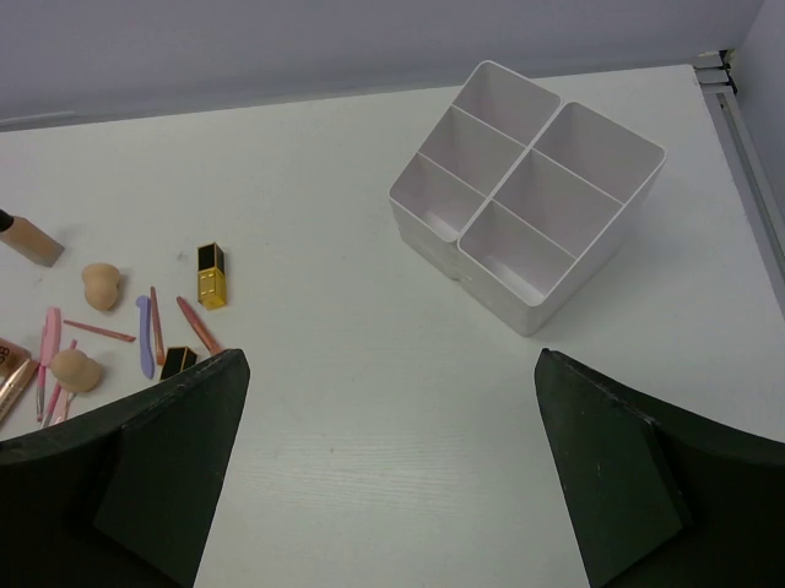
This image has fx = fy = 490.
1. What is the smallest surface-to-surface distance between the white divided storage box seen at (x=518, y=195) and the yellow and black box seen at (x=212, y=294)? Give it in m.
0.201 meters
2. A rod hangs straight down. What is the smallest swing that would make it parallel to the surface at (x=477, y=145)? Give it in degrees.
0 deg
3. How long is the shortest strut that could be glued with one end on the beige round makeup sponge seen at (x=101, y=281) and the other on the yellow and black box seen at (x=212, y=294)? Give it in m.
0.098 meters
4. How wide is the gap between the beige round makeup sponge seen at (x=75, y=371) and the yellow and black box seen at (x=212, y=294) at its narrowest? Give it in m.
0.121 meters
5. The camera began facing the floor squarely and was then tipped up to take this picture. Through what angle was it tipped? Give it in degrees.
30 deg
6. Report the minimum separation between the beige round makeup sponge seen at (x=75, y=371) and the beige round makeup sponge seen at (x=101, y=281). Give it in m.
0.065 meters
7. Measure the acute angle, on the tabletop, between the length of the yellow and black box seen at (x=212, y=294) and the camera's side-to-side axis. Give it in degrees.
78 deg
